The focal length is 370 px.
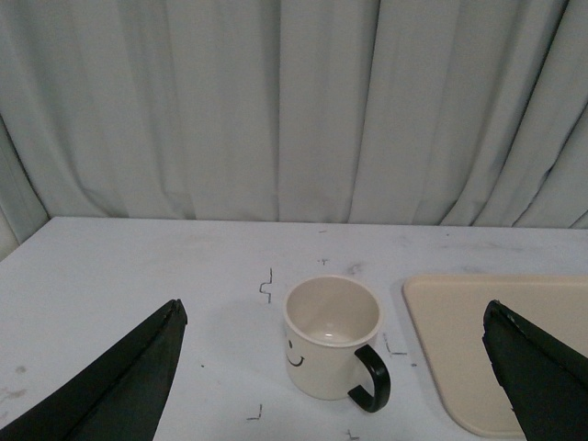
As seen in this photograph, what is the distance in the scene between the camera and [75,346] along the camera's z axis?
0.400m

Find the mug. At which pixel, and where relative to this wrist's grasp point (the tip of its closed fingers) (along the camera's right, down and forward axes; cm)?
[326,344], offset (1.8, 7.7, 20.1)

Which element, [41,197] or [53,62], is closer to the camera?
[53,62]

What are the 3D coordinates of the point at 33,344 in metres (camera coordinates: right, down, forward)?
(-0.288, 0.132, 0.401)

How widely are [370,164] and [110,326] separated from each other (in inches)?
16.00

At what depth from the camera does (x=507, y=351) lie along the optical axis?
0.295 ft

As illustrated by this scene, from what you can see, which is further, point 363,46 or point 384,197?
point 384,197

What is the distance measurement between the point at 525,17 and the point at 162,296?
561 mm

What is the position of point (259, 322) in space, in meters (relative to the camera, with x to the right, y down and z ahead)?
(-0.041, 0.114, 0.436)

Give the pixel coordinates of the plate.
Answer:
[459,335]

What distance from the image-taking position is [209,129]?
20.12 inches

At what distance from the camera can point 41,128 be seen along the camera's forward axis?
517 millimetres

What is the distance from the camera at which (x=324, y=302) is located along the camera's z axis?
392mm

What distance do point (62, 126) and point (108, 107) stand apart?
0.300ft

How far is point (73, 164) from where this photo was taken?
0.567 meters

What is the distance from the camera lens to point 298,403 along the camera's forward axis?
0.347 meters

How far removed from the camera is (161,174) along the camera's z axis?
571 mm

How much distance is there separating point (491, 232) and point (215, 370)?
499 mm

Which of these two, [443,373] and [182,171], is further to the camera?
[182,171]
